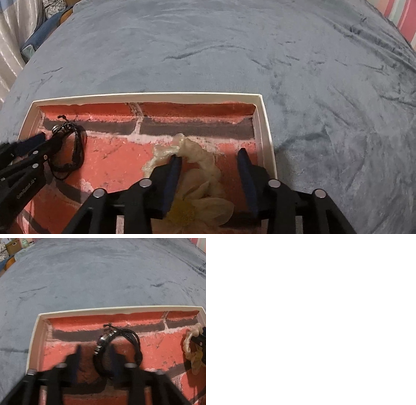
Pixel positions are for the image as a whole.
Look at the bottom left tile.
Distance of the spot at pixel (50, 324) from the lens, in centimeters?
14.0cm
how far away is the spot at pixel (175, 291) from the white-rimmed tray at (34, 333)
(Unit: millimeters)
305mm
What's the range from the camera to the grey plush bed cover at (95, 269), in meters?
0.237m
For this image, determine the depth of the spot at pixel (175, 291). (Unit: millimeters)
201mm
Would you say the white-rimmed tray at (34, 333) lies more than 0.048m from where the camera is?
Yes
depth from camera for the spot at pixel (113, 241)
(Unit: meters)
0.418m
